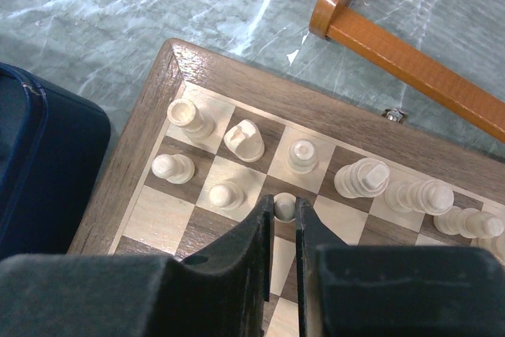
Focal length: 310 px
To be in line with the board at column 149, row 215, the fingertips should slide 7.6 cm left.
